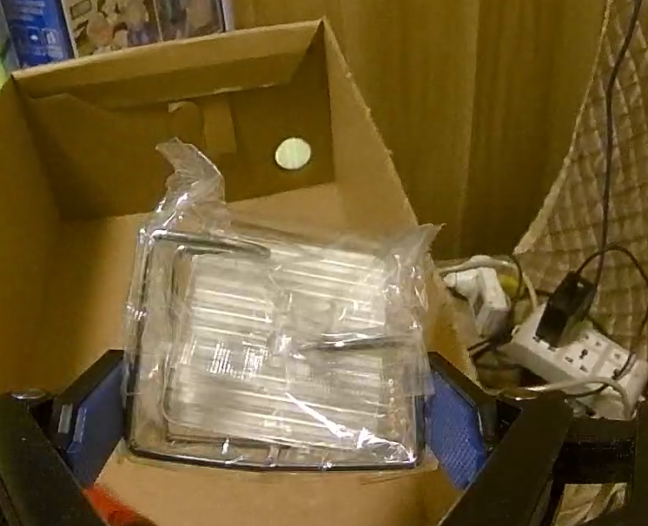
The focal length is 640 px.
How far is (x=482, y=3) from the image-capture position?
0.743 meters

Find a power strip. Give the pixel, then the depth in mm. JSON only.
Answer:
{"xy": [579, 355], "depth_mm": 657}

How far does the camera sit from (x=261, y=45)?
38.8 centimetres

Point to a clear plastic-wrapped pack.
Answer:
(284, 329)

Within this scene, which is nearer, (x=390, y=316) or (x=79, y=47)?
(x=390, y=316)

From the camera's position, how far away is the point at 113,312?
0.391 m

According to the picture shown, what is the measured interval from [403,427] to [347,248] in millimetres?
43

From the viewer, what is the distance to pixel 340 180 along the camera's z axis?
1.415 feet

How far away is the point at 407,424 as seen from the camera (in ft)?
0.411

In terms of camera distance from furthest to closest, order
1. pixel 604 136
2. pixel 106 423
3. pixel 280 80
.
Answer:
1. pixel 604 136
2. pixel 280 80
3. pixel 106 423

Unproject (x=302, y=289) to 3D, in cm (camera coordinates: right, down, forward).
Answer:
(-0.4, 0.6, 13.9)

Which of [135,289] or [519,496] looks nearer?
[519,496]

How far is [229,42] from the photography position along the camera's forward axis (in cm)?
38.4

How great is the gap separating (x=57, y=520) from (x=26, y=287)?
341 mm

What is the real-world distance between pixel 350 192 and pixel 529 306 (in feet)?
1.456

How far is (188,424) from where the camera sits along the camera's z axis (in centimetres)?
12.0

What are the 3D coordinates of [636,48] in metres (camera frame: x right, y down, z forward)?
(0.356, -0.232, 0.645)

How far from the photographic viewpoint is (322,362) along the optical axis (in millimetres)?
130

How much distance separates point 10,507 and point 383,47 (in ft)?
2.469

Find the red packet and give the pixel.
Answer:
(115, 511)
